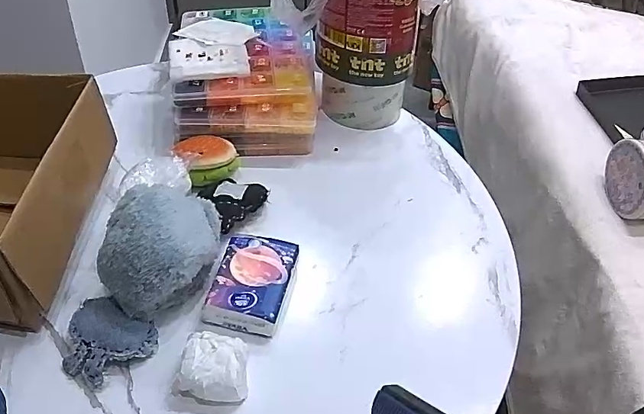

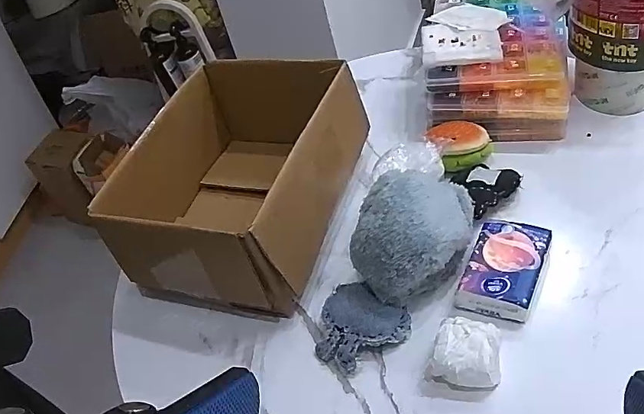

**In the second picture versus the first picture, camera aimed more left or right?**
Left

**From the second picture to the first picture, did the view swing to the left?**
No

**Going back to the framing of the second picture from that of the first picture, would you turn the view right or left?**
Left

